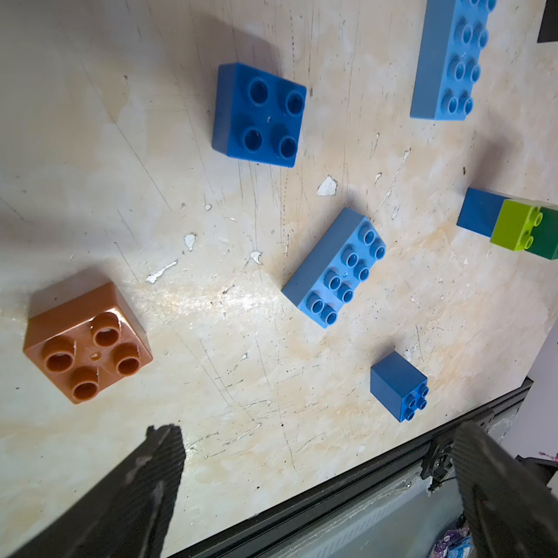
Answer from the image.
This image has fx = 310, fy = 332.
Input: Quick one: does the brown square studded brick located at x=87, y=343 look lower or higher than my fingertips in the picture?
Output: higher
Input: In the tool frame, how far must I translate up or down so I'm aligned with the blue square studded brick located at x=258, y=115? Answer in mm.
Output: 83 up
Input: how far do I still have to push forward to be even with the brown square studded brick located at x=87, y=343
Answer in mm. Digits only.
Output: 31
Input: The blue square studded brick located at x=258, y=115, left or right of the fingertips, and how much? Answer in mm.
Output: 22 to the left
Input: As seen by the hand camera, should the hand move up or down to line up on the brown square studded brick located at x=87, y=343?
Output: up
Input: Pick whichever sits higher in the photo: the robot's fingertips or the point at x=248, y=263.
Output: the point at x=248, y=263
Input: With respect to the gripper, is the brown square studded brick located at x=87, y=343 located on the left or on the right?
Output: left
